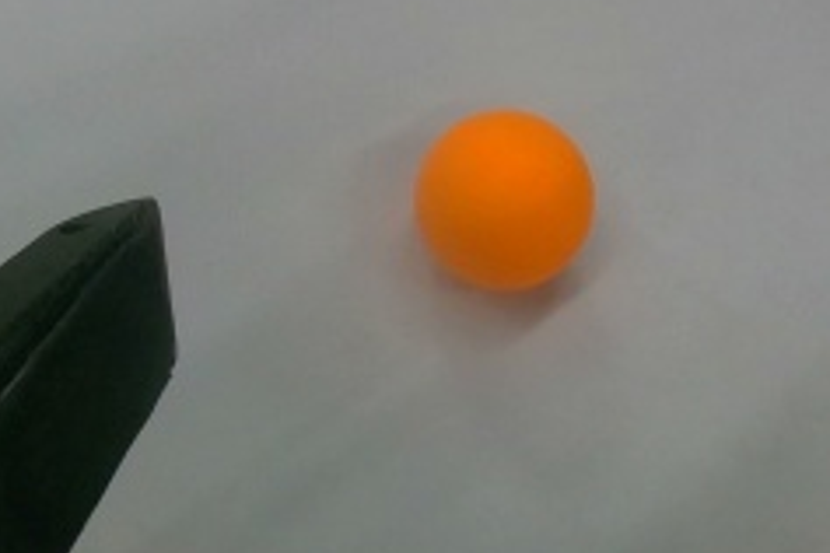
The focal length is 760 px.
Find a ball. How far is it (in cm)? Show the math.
Location: (506, 197)
Edges: (504, 110), (504, 292)
Apparent size = 292 - 110 = 182 px
Real size ≈ 3.9 cm
Depth = focal length * real size / apparent size = 760 * 3.9 / 182 = 16.3 cm
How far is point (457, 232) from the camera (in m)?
0.159
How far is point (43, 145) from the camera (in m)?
0.185
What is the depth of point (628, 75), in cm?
22.3
